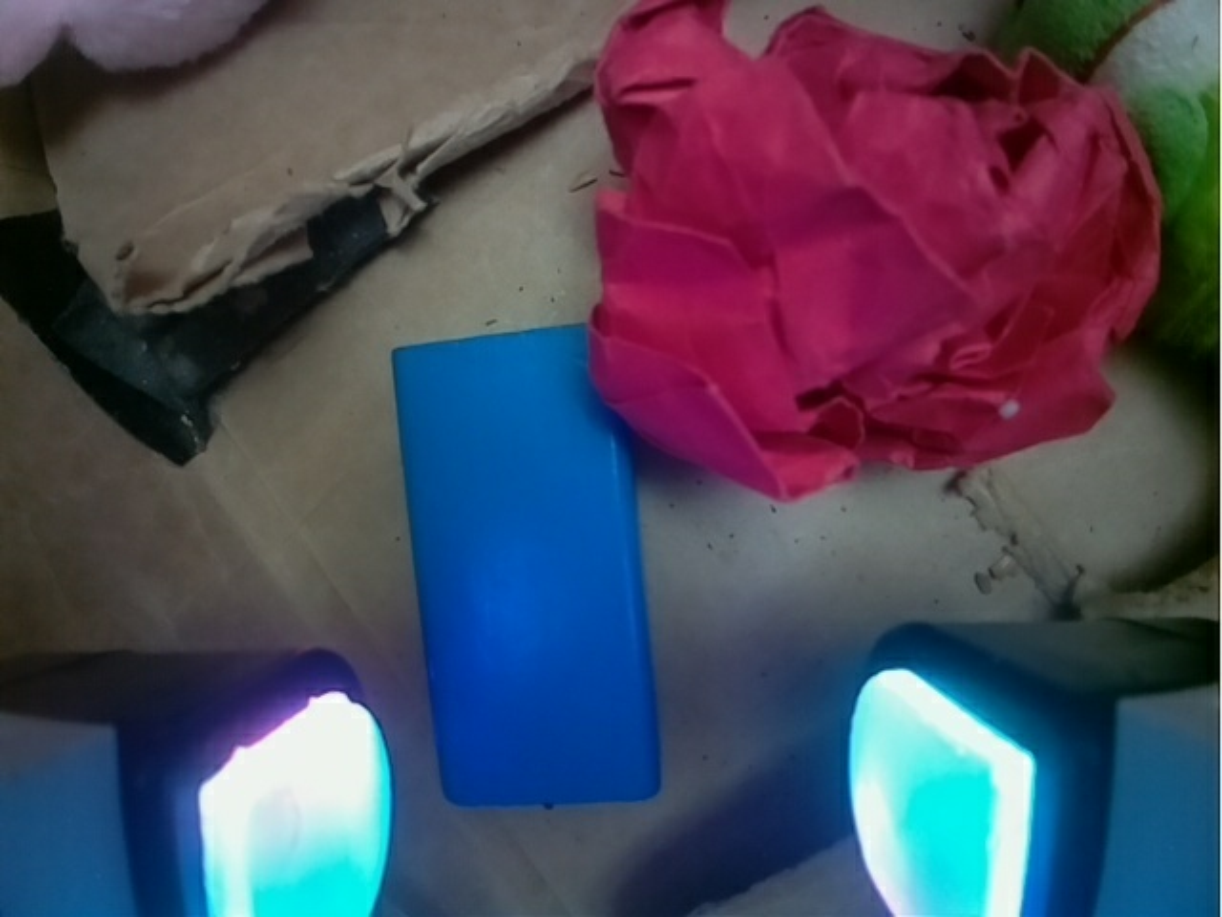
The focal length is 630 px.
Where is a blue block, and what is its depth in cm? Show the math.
Location: (516, 453)
Edge pixels: (504, 335), (552, 803)
Size in the image = √((552 − 504)² + (803 − 335)²) = 470 px
True size ≈ 6.3 cm
Distance = focal length × true size / size in the image = 630 × 6.3 / 470 = 8.4 cm
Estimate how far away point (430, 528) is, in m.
0.084
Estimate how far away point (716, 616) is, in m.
0.094
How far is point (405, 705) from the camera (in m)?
0.101
